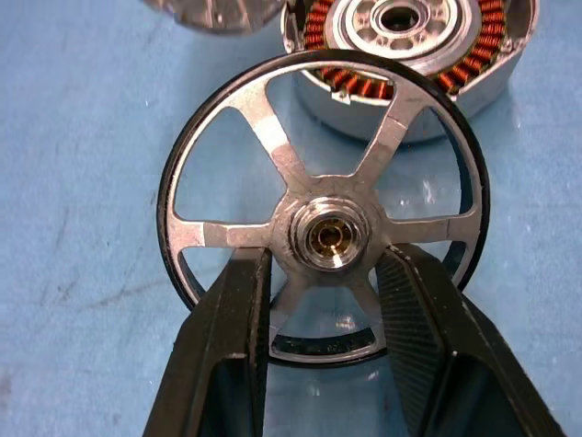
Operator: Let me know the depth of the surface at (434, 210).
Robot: 14.2 centimetres from the camera.
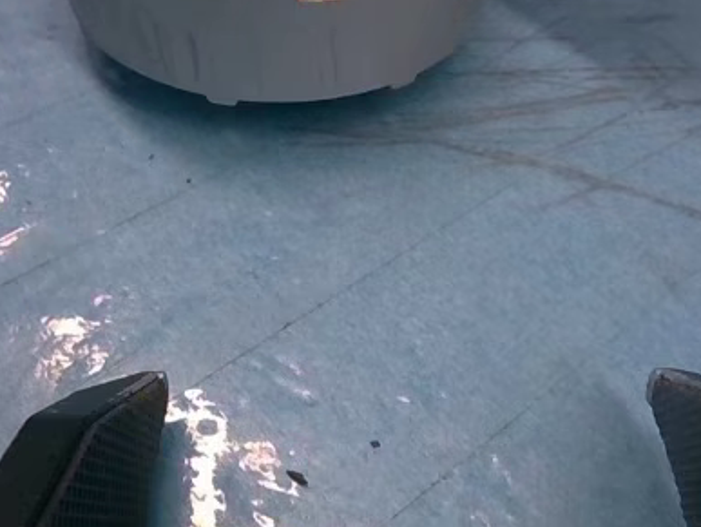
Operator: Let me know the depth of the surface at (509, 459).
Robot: 10.7 centimetres from the camera.
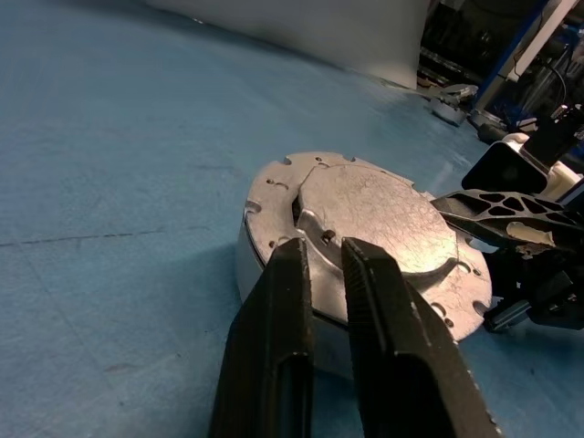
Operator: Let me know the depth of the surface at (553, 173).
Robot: 19.8 centimetres from the camera.
